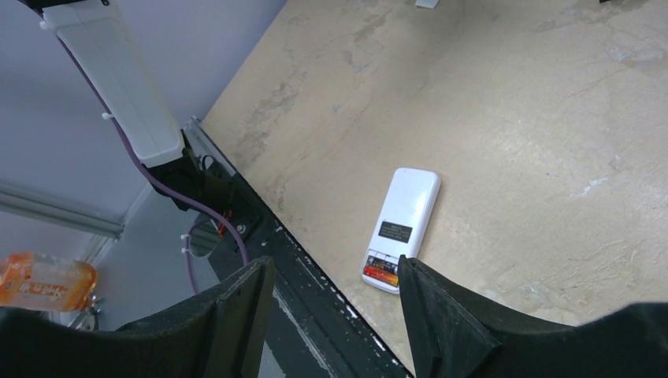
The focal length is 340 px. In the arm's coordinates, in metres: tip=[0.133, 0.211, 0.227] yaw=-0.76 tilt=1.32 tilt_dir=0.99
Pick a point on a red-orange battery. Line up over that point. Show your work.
Red-orange battery: pixel (384, 276)
Where the gripper would land: (473, 307)
Gap right in the image ~ -0.081 m
Gap up in the image ~ 0.036 m
Image right, in the arm's axes = (cos(yaw), sin(yaw)) = (cos(-0.76), sin(-0.76)) = (0.725, -0.689)
Image up, in the arm's axes = (-sin(yaw), cos(yaw)) = (0.689, 0.725)
Move = gap right * image right + gap up * image up = -0.081 * (0.725, -0.689) + 0.036 * (0.689, 0.725) = (-0.034, 0.082) m
Goal = tip + move = (0.133, 0.211) + (-0.034, 0.082) = (0.099, 0.293) m
Length of the move = sqrt((-0.034)**2 + 0.082**2) = 0.089 m
Already lined up (within 0.02 m)? 0.089 >= 0.02, so no
